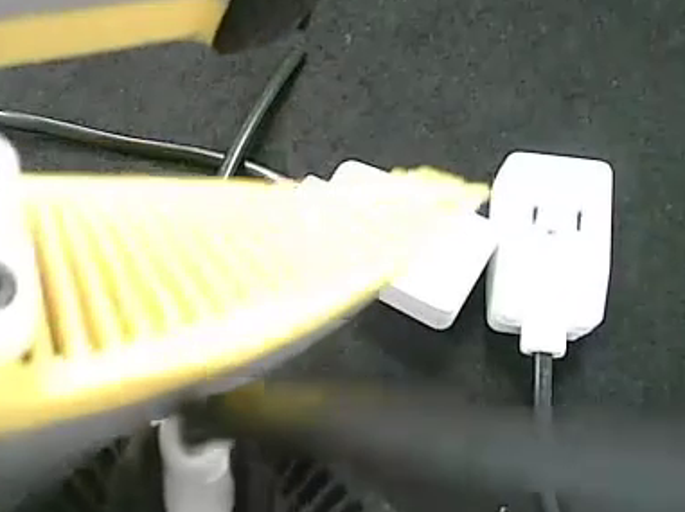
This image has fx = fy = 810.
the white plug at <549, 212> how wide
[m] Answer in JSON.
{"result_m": 0.030}

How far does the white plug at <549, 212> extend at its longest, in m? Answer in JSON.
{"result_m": 0.058}

